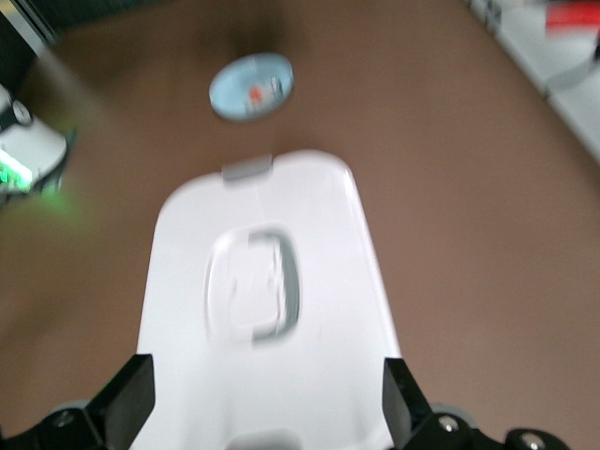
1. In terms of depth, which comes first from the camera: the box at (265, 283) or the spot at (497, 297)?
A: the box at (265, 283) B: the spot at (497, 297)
A: the box at (265, 283)
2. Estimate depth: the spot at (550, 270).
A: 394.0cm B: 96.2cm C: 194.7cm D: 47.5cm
D: 47.5cm
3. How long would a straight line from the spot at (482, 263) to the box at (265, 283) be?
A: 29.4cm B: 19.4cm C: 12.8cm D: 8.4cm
A: 29.4cm
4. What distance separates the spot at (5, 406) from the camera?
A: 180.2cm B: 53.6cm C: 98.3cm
B: 53.6cm
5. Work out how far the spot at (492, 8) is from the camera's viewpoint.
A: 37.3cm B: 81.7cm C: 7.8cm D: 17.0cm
B: 81.7cm
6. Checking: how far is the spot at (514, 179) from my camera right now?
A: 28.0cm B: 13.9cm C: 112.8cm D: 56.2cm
D: 56.2cm
